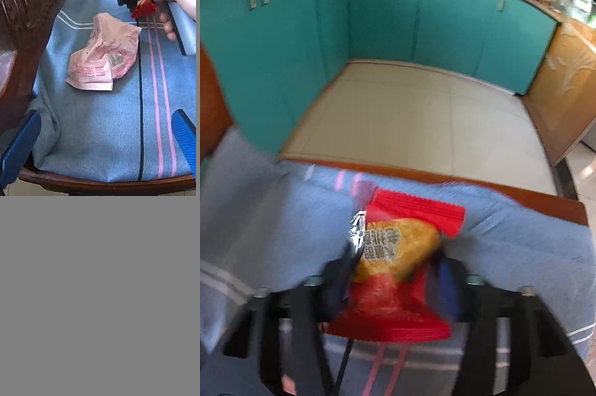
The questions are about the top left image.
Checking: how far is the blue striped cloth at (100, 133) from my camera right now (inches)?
Maybe 8.4 in.
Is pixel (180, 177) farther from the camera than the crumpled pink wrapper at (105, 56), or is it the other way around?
That's the crumpled pink wrapper at (105, 56).
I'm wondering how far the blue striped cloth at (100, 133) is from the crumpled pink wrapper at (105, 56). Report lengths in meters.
Just about 0.098 m.
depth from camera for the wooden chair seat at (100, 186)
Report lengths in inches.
Roughly 7.2 in from the viewpoint.
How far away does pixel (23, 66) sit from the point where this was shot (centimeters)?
It's 17.2 cm away.
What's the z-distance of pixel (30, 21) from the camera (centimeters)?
Close to 18.6 cm.
